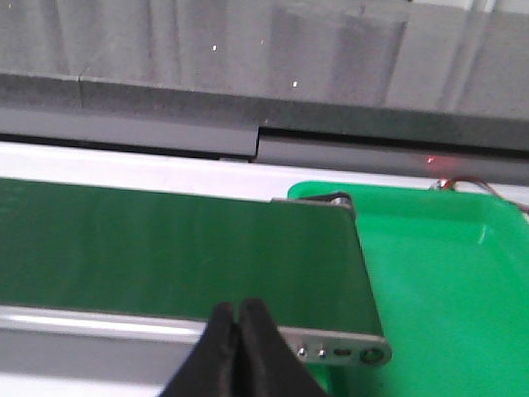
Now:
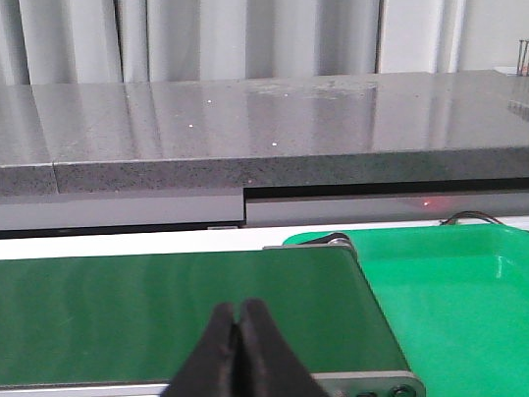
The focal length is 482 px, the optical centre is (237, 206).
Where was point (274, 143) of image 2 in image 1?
[295, 83]
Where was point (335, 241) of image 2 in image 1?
[338, 200]
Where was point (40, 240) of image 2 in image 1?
[62, 148]
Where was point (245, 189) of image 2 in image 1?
[261, 127]
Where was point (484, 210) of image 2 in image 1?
[483, 175]
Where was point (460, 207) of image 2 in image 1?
[462, 169]
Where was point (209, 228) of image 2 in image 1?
[221, 159]
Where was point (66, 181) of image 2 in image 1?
[90, 97]
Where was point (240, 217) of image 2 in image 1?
[252, 152]
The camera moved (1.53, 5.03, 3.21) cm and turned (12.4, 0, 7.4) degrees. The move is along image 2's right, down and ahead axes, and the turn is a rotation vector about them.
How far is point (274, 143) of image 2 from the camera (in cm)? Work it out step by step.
Match in image 1: (295, 83)
Lens distortion: small
Corrected for the turn = (295, 83) rotated by (-12.4, 0, -7.4) degrees = (284, 183)
Shift in y = 183 − 143 = 40 px
Pixels from centre = 183 − 206 = -23 px
Depth = (focal length × move down − pixels from centre × move ahead) ÷ shift = (482 × 5.03 − (-23) × 3.21) ÷ 40 = (2424.46 − (-73.83)) ÷ 40 = 2498.29 ÷ 40 = 62.5 cm
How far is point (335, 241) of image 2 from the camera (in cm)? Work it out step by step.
Match in image 1: (338, 200)
Lens distortion: small
Corrected for the turn = (338, 200) rotated by (-12.4, 0, -7.4) degrees = (345, 292)
Shift in y = 292 − 241 = 51 px
Pixels from centre = 292 − 206 = 86 px
Depth = (focal length × move down − pixels from centre × move ahead) ÷ shift = (482 × 5.03 − 86 × 3.21) ÷ 51 = (2424.46 − 276.06) ÷ 51 = 2148.4 ÷ 51 = 42.1 cm
